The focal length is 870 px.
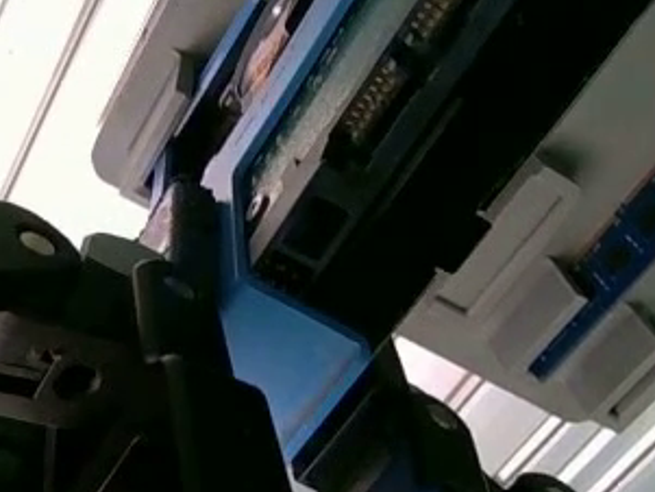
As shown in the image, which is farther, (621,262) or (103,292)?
(621,262)

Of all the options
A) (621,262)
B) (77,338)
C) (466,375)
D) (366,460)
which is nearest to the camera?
(77,338)

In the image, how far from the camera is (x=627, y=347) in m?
0.30

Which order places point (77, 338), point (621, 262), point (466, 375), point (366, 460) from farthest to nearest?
1. point (466, 375)
2. point (621, 262)
3. point (366, 460)
4. point (77, 338)

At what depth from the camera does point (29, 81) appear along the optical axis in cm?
25.7

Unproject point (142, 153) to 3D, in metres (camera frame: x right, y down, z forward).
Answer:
(-0.055, -0.027, 0.253)

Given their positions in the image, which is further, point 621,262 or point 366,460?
point 621,262

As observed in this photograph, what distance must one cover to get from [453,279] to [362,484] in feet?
0.54

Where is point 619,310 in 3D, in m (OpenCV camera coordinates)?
(0.097, 0.022, 0.307)

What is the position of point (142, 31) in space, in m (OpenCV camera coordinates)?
(-0.054, -0.063, 0.254)

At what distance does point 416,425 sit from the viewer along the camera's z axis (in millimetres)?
123

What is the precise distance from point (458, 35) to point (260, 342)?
5.0 cm

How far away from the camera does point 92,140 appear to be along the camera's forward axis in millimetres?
268

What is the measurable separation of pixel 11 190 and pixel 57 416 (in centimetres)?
18.3

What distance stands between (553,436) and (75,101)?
0.22 m

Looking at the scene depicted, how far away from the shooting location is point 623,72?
0.27m

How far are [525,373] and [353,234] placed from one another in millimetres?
203

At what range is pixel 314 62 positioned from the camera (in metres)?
0.14

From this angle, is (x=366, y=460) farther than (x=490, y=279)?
No

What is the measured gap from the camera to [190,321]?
0.359 ft

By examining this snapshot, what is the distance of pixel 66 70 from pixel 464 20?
0.561ft

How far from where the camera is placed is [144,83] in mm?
252

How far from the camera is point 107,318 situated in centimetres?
11.2
